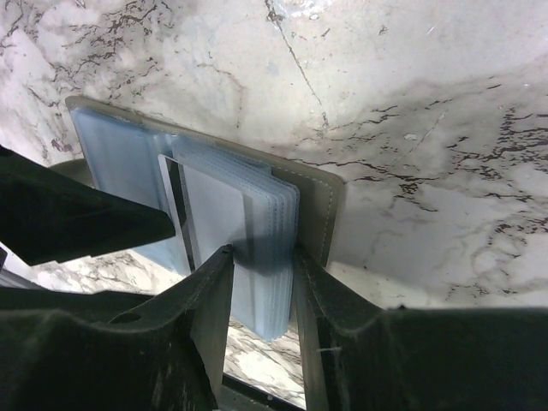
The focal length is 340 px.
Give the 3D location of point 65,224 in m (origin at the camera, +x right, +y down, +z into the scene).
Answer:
(-0.100, 0.008, 0.157)

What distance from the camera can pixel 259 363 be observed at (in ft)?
0.79

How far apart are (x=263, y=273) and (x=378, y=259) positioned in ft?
0.16

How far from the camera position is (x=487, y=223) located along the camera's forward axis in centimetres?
10.5

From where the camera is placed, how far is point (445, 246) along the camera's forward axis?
0.12 m

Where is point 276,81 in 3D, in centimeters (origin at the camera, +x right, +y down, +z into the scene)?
(0.0, -4.4, 11.7)

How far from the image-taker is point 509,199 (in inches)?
3.86

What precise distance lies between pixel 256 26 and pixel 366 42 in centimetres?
3.8

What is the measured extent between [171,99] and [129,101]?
0.03m

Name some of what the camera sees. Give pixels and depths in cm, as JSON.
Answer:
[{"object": "olive cover", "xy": [321, 201], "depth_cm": 13.2}]

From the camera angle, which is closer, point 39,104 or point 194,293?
point 194,293

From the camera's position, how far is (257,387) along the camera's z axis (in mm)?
268

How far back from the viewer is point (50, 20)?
0.16 m

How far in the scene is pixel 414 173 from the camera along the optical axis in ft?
0.36

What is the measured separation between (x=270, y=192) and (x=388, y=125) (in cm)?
4.7

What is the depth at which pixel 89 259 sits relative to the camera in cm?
31.4

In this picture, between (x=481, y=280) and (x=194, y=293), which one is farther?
(x=481, y=280)
